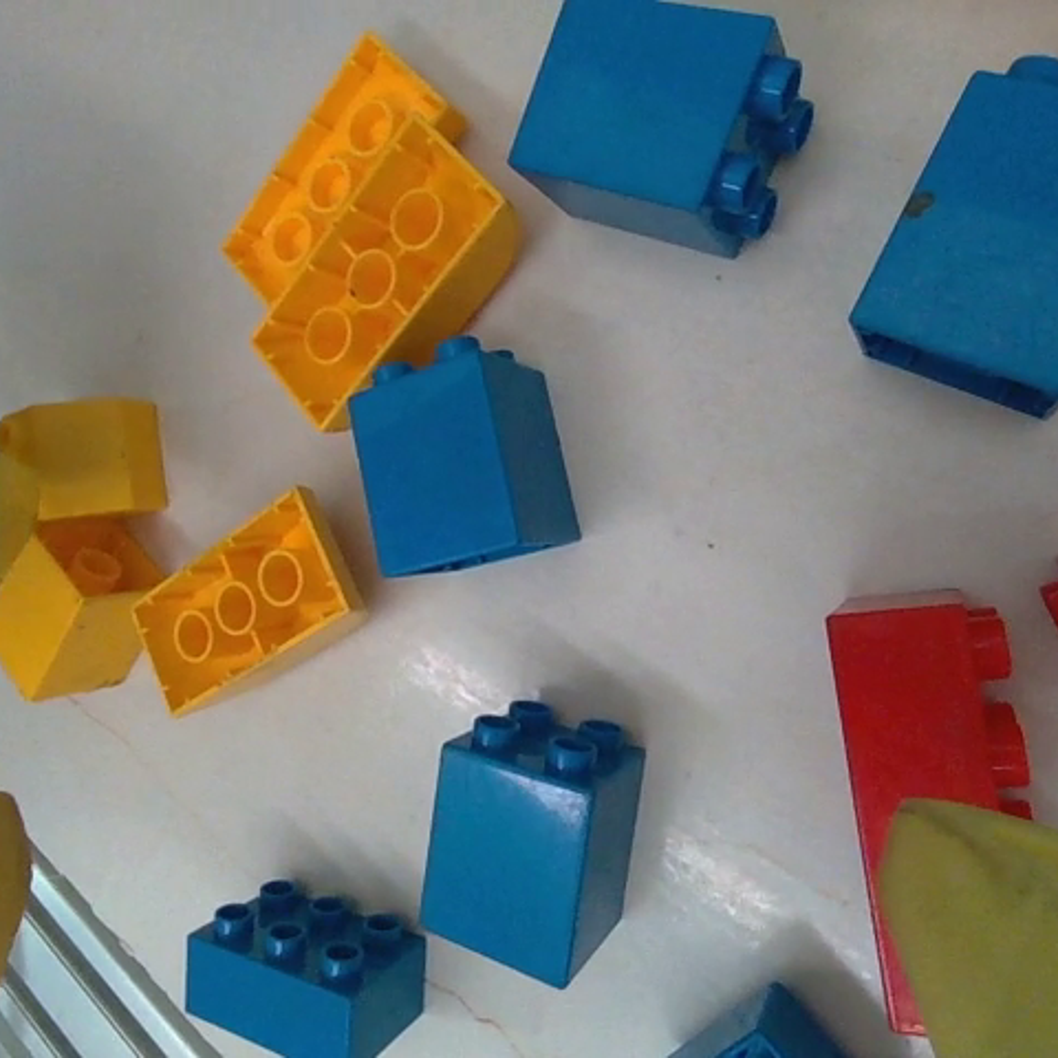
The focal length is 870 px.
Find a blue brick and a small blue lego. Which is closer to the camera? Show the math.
Blue brick: at (538, 794), depth: about 15.8 cm
Small blue lego: at (311, 979), depth: about 18.7 cm
Comparison: 15.8 < 18.7
Closer to the camera: blue brick
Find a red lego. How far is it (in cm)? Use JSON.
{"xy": [915, 660], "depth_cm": 12.7}
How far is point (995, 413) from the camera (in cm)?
14.8
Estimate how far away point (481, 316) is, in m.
0.198
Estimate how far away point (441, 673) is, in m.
0.204
